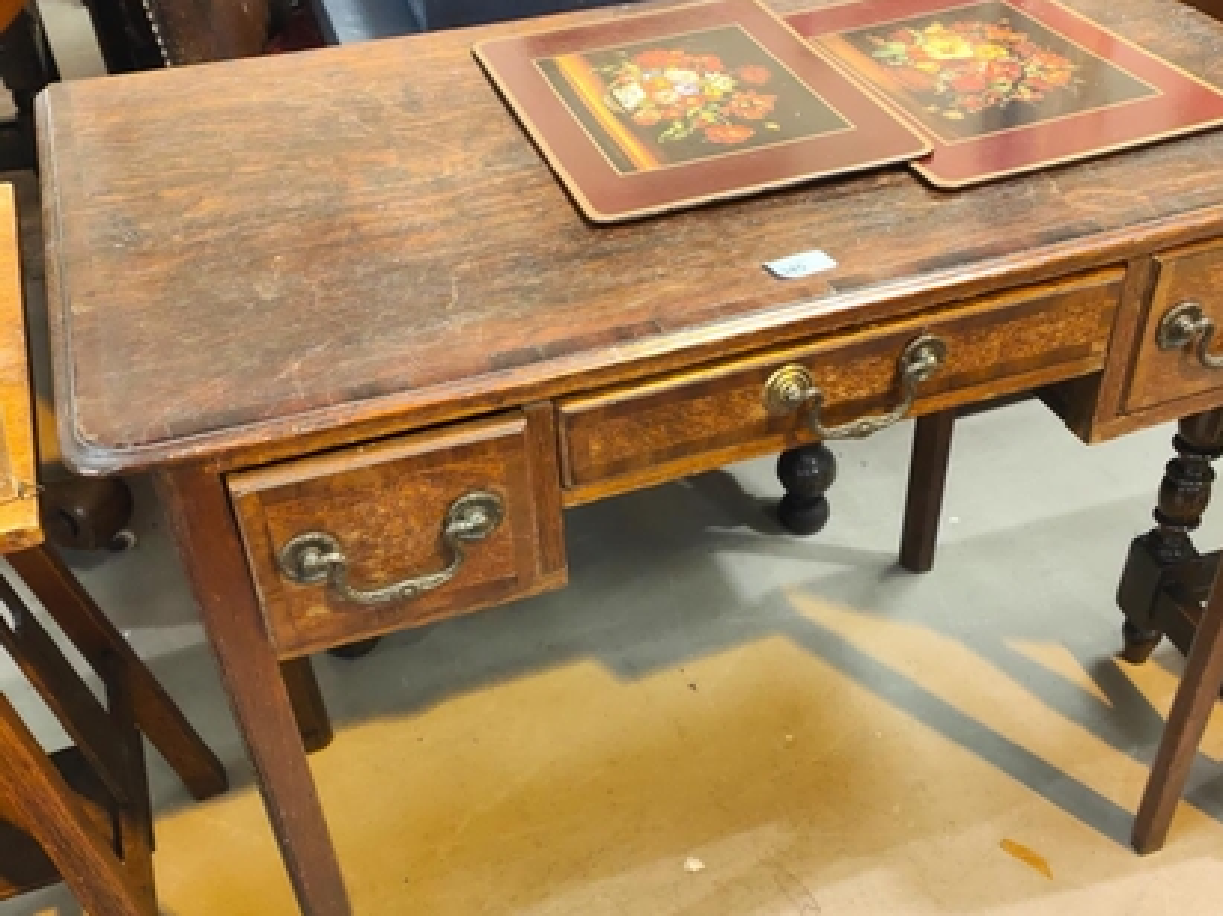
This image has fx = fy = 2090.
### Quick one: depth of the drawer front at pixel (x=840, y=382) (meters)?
It's 1.254 meters away.

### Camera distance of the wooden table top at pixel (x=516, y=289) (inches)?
That's 47.9 inches.

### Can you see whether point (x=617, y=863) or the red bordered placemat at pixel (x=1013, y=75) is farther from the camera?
Point (x=617, y=863) is further away.

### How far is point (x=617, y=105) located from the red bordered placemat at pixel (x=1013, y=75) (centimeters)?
I'd say 26.8 centimeters.

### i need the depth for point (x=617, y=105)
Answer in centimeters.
138.2 centimeters.

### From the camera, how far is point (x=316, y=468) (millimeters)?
Depth: 1146 millimeters.

